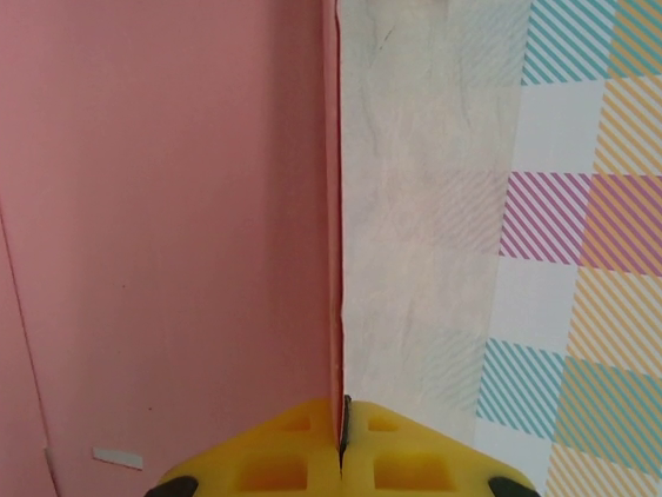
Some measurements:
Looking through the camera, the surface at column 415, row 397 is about 36.9 cm away.
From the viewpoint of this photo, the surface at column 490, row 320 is 48.7 cm away.
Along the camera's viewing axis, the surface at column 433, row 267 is 36.3 cm out.
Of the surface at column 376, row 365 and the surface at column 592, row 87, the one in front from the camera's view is the surface at column 376, row 365.
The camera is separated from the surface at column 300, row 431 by 7.7 cm.
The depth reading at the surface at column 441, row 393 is 41.2 cm.
